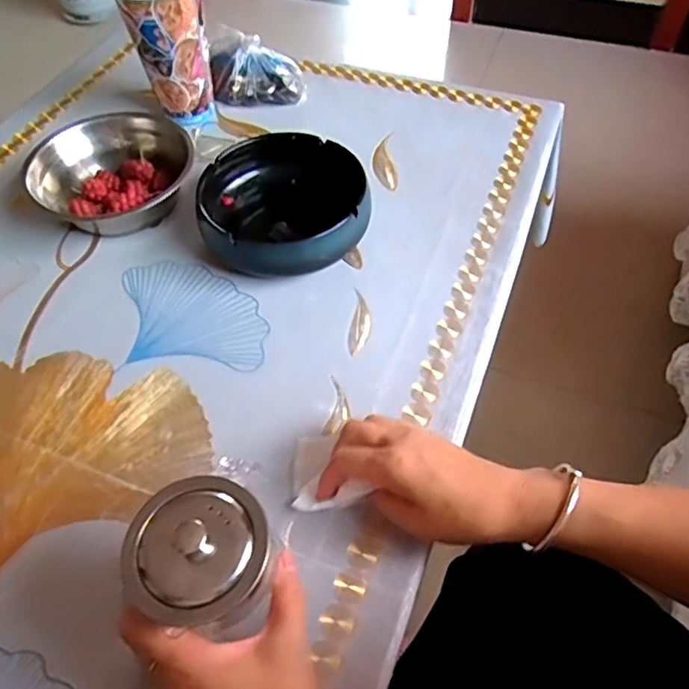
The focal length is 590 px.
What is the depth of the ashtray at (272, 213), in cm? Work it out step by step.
Opposite edges: (195, 204), (371, 204)
Real span ≈ 17.0 cm
Span in pixels = 371 − 195 = 176 px
Depth = focal length × real span ÷ span in pixels = 590 × 17.0 ÷ 176 = 57.0 cm
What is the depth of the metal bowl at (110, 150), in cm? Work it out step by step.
Opposite edges: (21, 170), (190, 170)
Real span ≈ 17.3 cm
Span in pixels = 190 − 21 = 169 px
Depth = focal length × real span ÷ span in pixels = 590 × 17.3 ÷ 169 = 60.4 cm
